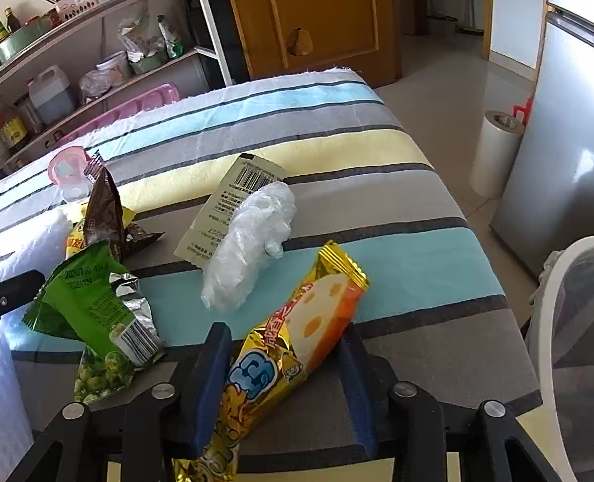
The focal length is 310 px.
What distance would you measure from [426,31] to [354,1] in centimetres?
174.0

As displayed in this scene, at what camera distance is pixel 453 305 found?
0.127 meters

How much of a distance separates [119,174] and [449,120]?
131.5cm

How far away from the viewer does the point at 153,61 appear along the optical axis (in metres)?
0.940

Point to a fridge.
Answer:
(585, 117)

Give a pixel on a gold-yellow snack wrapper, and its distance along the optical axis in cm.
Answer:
[282, 354], 10.0 cm

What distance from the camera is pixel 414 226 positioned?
15.9 cm

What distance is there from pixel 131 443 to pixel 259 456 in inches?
2.53

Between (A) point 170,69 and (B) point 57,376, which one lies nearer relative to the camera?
(B) point 57,376

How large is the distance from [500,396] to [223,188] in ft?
0.579

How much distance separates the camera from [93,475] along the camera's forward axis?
45 mm

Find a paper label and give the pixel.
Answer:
(232, 203)

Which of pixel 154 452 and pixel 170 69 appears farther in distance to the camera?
pixel 170 69

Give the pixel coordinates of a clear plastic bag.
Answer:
(252,238)

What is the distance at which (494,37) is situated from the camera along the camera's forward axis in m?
1.569

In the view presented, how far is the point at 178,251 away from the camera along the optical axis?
147 mm

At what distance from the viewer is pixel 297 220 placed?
172 millimetres

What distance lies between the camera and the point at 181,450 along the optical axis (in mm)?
58

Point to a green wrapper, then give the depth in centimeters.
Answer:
(96, 314), 11.4 centimeters

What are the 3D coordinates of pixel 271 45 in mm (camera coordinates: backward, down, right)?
(-1006, -746, -88)

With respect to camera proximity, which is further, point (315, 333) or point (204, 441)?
point (315, 333)

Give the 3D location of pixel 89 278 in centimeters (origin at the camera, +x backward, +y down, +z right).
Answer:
(-12.3, 1.7, -9.9)
